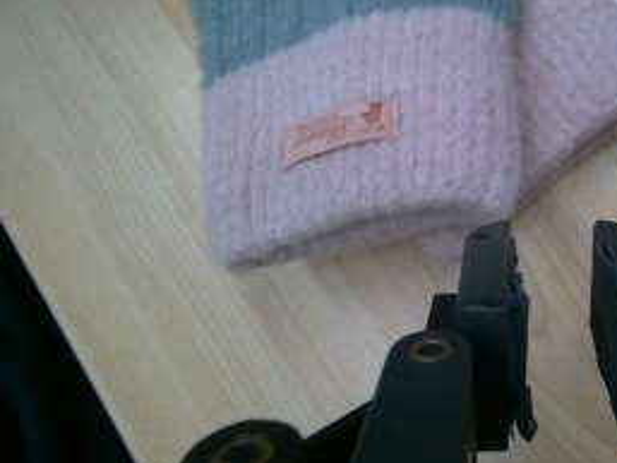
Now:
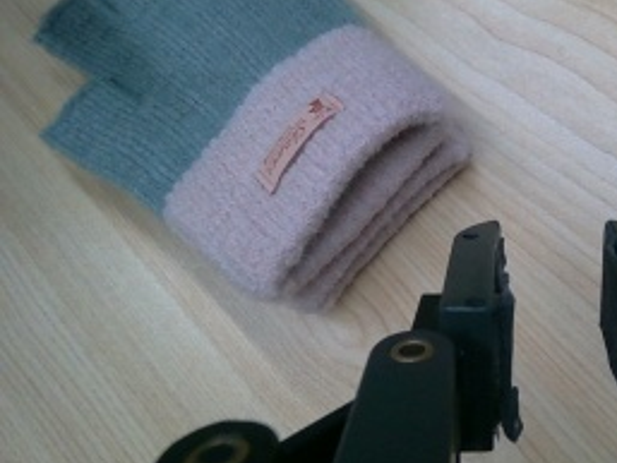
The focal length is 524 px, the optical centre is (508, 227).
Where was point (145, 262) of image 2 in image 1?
hidden
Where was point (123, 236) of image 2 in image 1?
hidden
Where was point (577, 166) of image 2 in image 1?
out of view
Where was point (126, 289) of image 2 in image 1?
hidden
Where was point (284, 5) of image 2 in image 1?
out of view
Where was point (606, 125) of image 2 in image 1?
out of view
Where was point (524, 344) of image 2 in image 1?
out of view
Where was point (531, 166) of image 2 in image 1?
out of view
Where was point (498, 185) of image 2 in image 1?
out of view
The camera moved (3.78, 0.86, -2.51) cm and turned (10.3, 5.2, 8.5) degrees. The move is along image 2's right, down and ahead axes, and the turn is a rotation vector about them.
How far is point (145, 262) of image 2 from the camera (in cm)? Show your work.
In image 1: hidden, so can't triangulate
Depth by eye ≈ 17.9 cm
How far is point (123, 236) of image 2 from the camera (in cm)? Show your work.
In image 1: hidden, so can't triangulate
Depth by eye ≈ 18.3 cm
